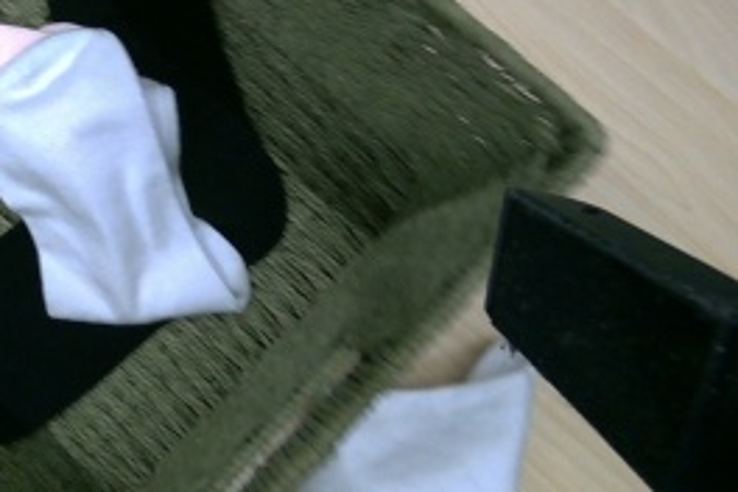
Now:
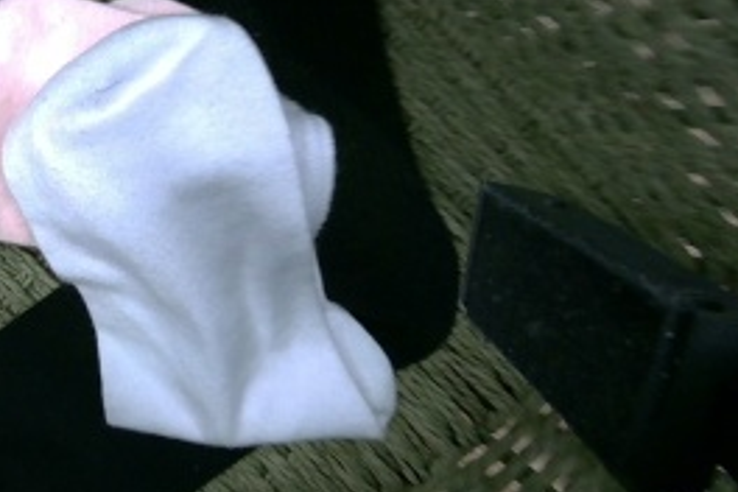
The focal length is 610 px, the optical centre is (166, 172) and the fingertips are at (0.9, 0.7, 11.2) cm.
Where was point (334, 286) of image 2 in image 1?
[198, 206]
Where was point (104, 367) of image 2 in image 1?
[44, 274]
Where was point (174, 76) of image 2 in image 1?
[72, 65]
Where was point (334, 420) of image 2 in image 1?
[203, 298]
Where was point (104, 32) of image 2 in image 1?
[28, 44]
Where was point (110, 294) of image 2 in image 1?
[44, 219]
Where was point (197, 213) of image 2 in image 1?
[91, 147]
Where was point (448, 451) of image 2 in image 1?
[291, 322]
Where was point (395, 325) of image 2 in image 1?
[244, 231]
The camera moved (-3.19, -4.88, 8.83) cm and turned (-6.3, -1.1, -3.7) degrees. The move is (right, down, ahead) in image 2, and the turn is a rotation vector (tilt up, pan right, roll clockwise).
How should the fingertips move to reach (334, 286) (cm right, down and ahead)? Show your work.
Match in image 1: (198, 206)
Lens distortion: small
With the camera's turn undone = (198, 206) rotated by (6.3, 1.1, 3.7) degrees = (210, 141)
Shift in y = 141 − 286 = -145 px
Pixels from centre = 141 − 172 = -31 px
Depth = (focal length × move down − pixels from centre × move ahead) / shift = (610 × (-4.88) − (-31) × 8.83) / (-145) = (-2976.8 − (-273.73)) / (-145) = -2703.07 / (-145) = 18.6 cm
Right of the camera = (x − centre x) × depth / focal length = (334 − 166) × 18.6 / 610 = 5.1 cm
Down from the camera = (y − centre y) × depth / focal length = (286 − 172) × 18.6 / 610 = 3.5 cm
Offset = (right, down, depth) − fingertips = (5.1, 3.5, 18.6) − (0.9, 0.7, 11.2) = (4.2, 2.8, 7.4) cm
Between the fingers? no
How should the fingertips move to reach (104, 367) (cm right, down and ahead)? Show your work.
Match in image 1: (44, 274)
Lens distortion: small
With the camera's turn undone = (44, 274) rotated by (6.3, 1.1, 3.7) degrees = (53, 198)
Shift in y = 198 − 367 = -169 px
Pixels from centre = 198 − 172 = 26 px
Depth = (focal length × move down − pixels from centre × move ahead) / shift = (610 × (-4.88) − 26 × 8.83) / (-169) = (-2976.8 − 229.58) / (-169) = -3206.38 / (-169) = 19.0 cm
Right of the camera = (x − centre x) × depth / focal length = (104 − 166) × 19.0 / 610 = -1.9 cm
Down from the camera = (y − centre y) × depth / focal length = (367 − 172) × 19.0 / 610 = 6.1 cm
Offset = (right, down, depth) − fingertips = (-1.9, 6.1, 19.0) − (0.9, 0.7, 11.2) = (-2.8, 5.4, 7.8) cm
Between the fingers? no
